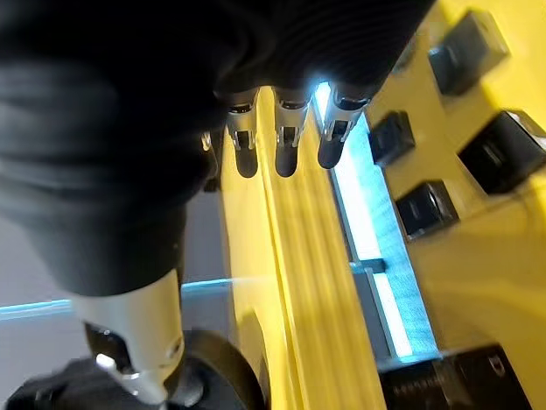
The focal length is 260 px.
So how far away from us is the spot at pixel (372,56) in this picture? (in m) 0.07
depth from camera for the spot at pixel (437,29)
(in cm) 47
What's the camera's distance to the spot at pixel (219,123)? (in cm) 6
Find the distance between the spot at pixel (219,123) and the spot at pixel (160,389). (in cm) 10
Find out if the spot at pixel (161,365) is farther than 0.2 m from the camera No
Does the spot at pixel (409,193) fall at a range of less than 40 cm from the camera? No
